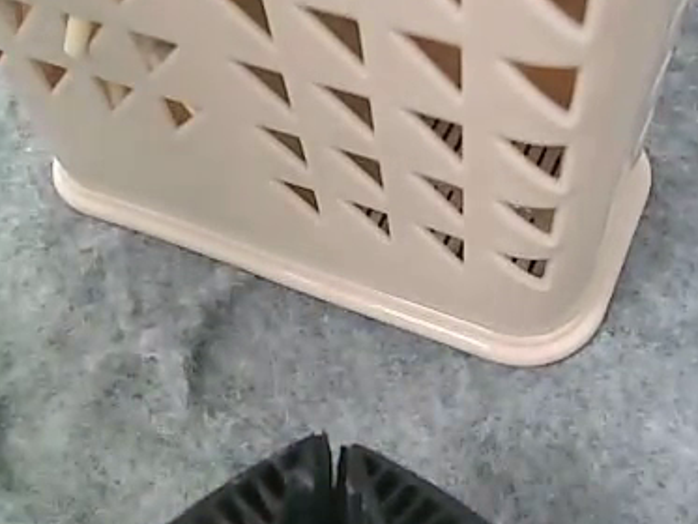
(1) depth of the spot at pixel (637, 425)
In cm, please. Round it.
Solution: Its depth is about 17 cm.
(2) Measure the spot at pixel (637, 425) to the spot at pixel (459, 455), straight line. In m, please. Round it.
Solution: That's roughly 0.04 m.
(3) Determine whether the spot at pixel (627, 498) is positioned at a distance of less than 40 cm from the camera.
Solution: Yes.
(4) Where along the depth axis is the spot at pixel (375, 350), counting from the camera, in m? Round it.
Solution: 0.19 m.
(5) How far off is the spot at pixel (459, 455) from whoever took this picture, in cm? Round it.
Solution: 17 cm from the camera.
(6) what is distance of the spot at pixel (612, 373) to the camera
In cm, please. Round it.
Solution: It's about 18 cm away.
